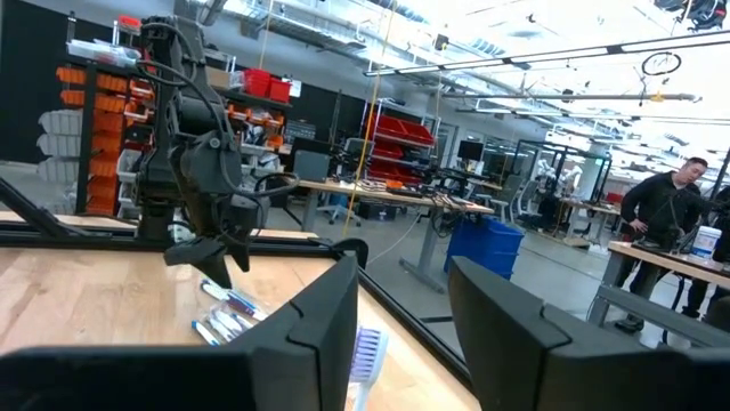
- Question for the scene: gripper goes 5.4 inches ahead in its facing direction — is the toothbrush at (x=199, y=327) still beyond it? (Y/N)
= Y
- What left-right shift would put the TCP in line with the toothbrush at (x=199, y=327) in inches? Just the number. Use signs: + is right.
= -8.8
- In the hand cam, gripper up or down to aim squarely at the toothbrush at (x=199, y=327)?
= down
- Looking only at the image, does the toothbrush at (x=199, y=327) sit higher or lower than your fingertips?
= lower
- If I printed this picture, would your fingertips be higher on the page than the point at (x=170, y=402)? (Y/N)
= Y
